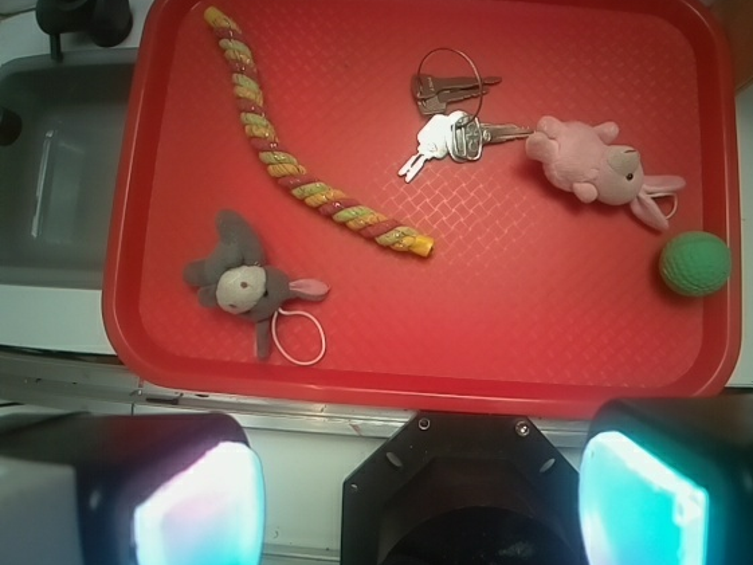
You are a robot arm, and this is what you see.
To pick up the green ball, how wide is it across? A rough figure will do.

4 centimeters

So how far is the grey plush animal at pixel (242,278) from the green ball at pixel (695,263)? A rough figure will do.

27 centimeters

Please compute the straight-line distance between the red tray at pixel (537,337) and the pink plush bunny at pixel (591,169). A rough figure will do.

11 centimeters

Tell me how far into the scene the pink plush bunny sits, measured from the camera. A rough figure will do.

27 centimeters

